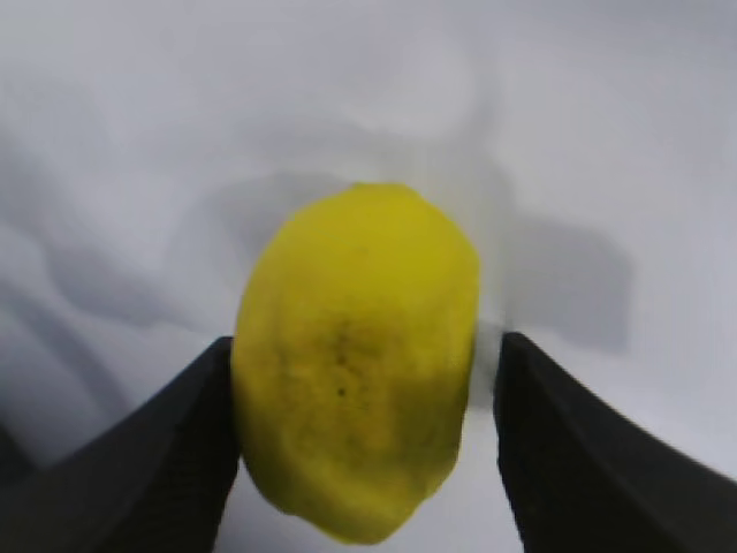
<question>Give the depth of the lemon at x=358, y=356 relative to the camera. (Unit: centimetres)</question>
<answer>about 8.7 centimeters</answer>
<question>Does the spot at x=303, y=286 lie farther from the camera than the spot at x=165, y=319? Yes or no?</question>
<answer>no</answer>
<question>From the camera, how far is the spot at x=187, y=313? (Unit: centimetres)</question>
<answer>about 14.2 centimeters</answer>
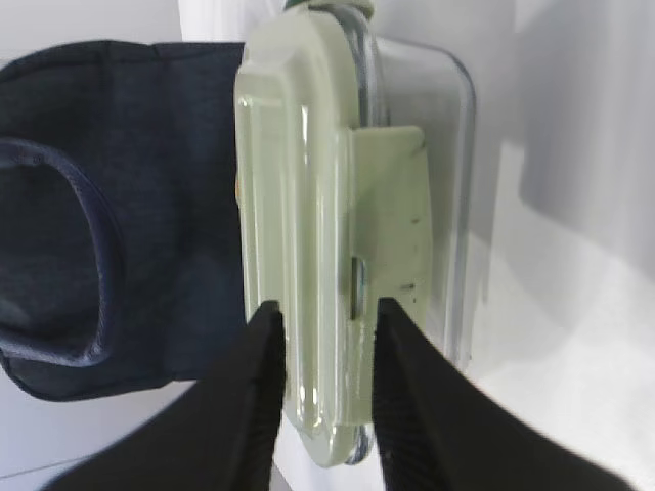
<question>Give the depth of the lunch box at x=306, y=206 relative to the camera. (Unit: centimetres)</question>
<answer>about 14.0 centimeters</answer>
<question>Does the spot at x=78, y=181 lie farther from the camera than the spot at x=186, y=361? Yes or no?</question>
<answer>no</answer>
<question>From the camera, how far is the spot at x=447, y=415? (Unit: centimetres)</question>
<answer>about 7.3 centimeters</answer>
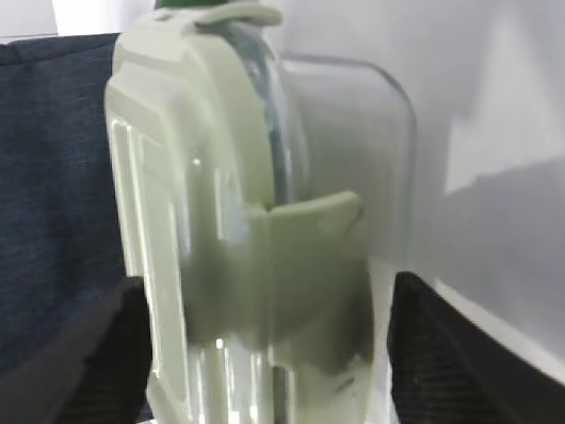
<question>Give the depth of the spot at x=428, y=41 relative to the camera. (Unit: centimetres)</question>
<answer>about 12.0 centimeters</answer>
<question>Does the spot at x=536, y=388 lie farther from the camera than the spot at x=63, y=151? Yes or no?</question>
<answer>no</answer>
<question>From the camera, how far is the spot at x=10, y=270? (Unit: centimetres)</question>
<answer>about 26.4 centimeters</answer>
